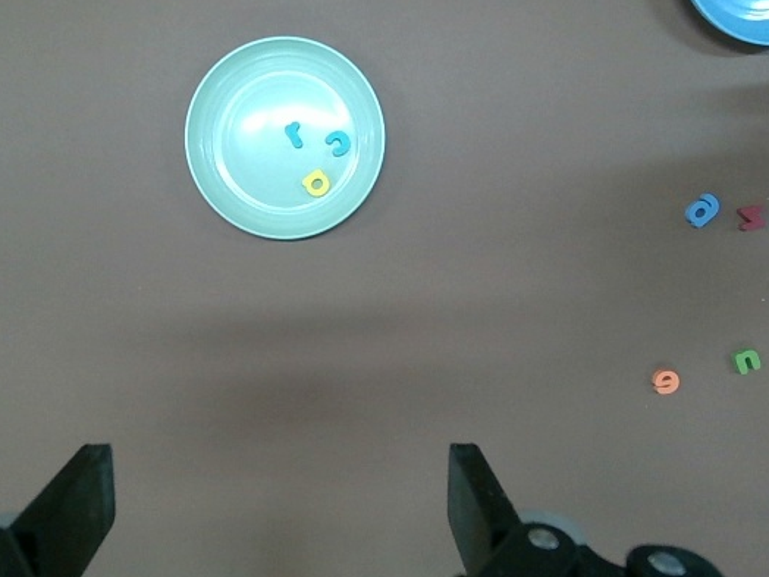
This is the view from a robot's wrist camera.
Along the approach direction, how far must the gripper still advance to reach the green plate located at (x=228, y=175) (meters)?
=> That'd be 0.426 meters.
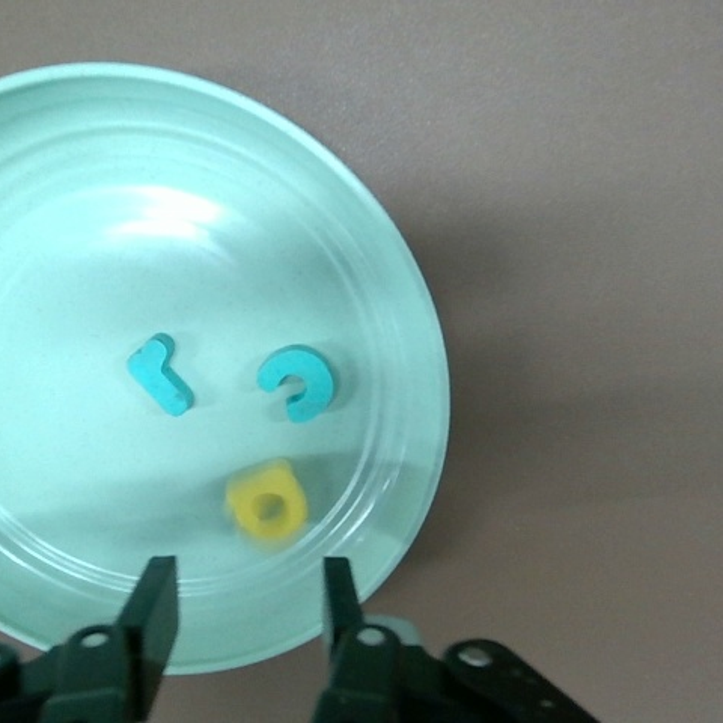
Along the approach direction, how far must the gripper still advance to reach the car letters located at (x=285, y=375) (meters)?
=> That'd be 0.027 meters.
